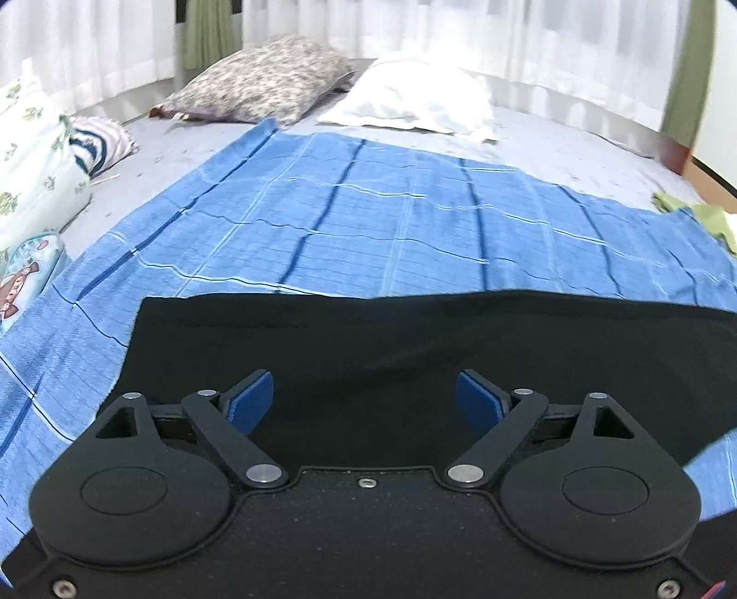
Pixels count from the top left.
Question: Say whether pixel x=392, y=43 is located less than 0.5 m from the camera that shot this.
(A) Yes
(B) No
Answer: (B) No

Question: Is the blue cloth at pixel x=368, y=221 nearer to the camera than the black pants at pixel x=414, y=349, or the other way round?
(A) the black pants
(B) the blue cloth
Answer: (A) the black pants

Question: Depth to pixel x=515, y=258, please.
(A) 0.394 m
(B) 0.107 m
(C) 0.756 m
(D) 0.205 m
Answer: (A) 0.394 m

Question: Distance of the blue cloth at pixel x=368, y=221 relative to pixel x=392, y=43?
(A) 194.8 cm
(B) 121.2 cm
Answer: (B) 121.2 cm

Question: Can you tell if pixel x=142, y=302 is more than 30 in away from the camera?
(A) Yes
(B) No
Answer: (B) No

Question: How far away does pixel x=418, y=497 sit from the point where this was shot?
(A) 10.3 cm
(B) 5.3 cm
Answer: (B) 5.3 cm

